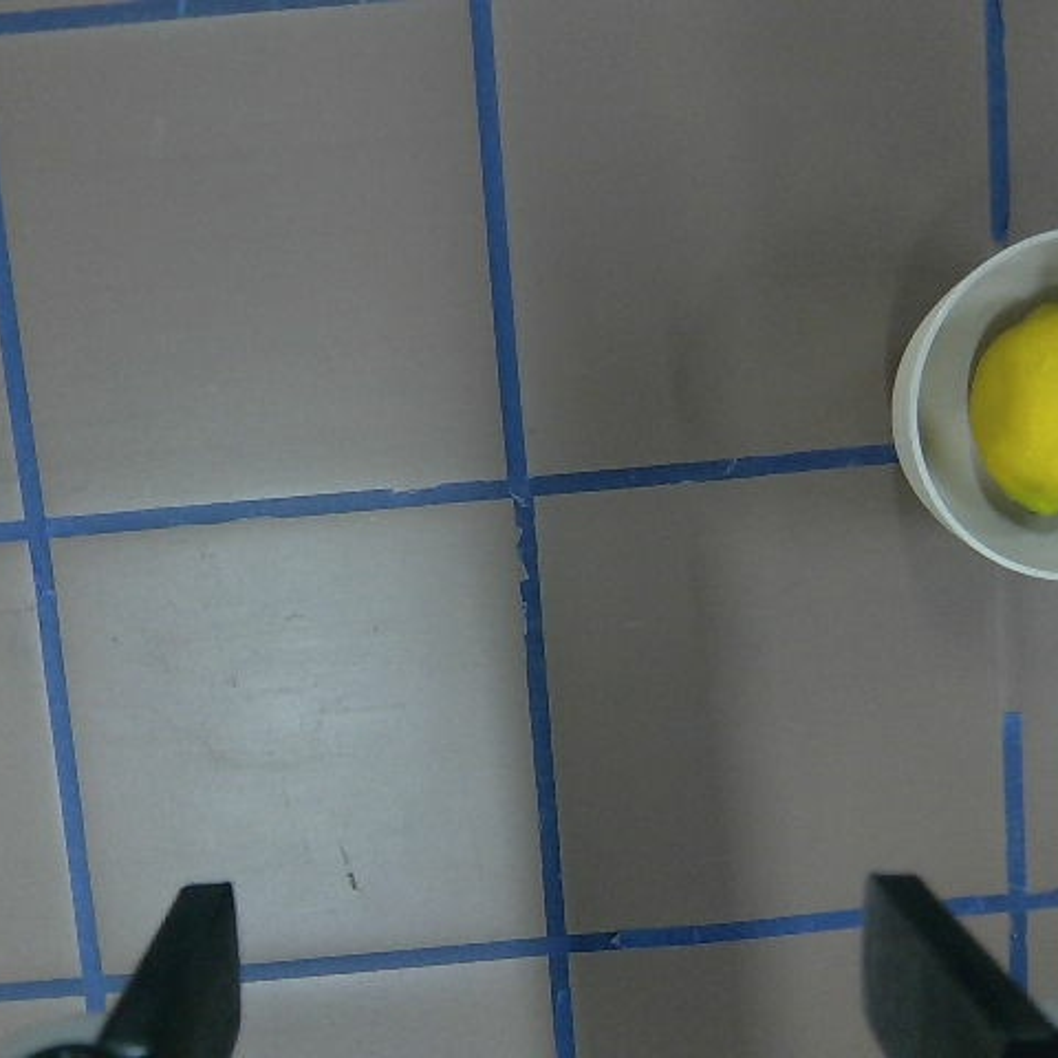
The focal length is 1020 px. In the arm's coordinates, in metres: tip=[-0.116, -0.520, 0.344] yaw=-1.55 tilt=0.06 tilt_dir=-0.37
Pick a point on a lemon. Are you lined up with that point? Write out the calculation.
Lemon: at (1048, 373)
Spot straight below the gripper: (480, 606)
Gap right in the image: about 0.249 m
Gap up in the image: about 0.104 m
Image right, in the arm's axes = (cos(yaw), sin(yaw)) = (cos(-1.55), sin(-1.55)) = (0.021, -1.000)
Image up, in the arm's axes = (-sin(yaw), cos(yaw)) = (1.000, 0.021)
Move = gap right * image right + gap up * image up = 0.249 * (0.021, -1.000) + 0.104 * (1.000, 0.021) = (0.109, -0.247) m
Goal = tip + move = (-0.116, -0.520) + (0.109, -0.247) = (-0.007, -0.767) m
Length of the move = sqrt(0.109^2 + (-0.247)^2) = 0.270 m
Lined up (within 0.02 m)? 0.270 >= 0.02, so no
